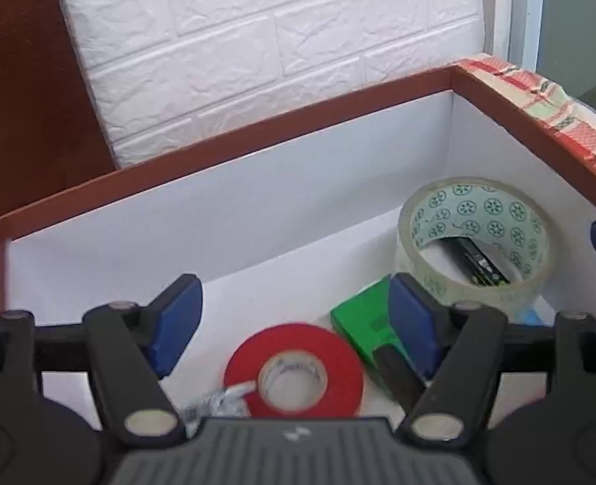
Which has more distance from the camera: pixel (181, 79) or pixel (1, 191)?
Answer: pixel (181, 79)
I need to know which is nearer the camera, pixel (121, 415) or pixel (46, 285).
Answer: pixel (121, 415)
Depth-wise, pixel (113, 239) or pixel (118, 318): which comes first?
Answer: pixel (118, 318)
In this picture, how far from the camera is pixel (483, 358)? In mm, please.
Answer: around 80 millimeters
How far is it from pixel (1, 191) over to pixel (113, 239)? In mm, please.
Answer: around 183 millimeters
